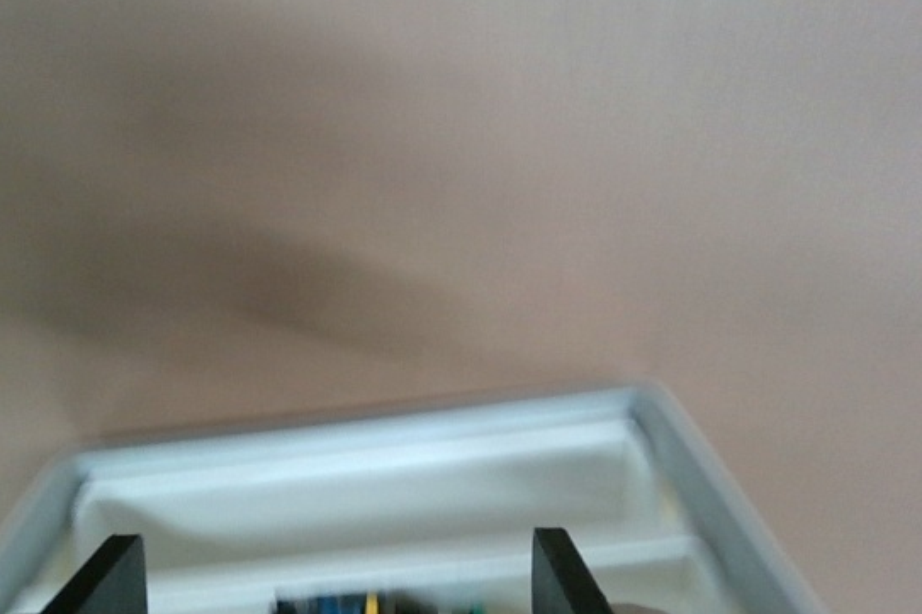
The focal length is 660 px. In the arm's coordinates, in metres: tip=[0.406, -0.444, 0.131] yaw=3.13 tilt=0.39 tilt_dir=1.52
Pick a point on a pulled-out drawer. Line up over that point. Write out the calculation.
Pulled-out drawer: pixel (343, 467)
Where the gripper would land: (363, 296)
Offset right in the image ≈ -0.010 m
Offset up in the image ≈ -0.074 m
Image right, in the arm's axes = (cos(yaw), sin(yaw)) = (cos(3.13), sin(3.13)) = (-1.000, 0.012)
Image up, in the arm's axes = (-sin(yaw), cos(yaw)) = (-0.012, -1.000)
Move = offset right × image right + offset up × image up = -0.010 × (-1.000, 0.012) + (-0.074) × (-0.012, -1.000) = (0.011, 0.074) m
New position = tip + move = (0.406, -0.444) + (0.011, 0.074) = (0.417, -0.370) m
Length of the move = √(0.011² + 0.074²) = 0.075 m
Lined up to begin with (within 0.02 m)? 0.075 ≥ 0.02, so no
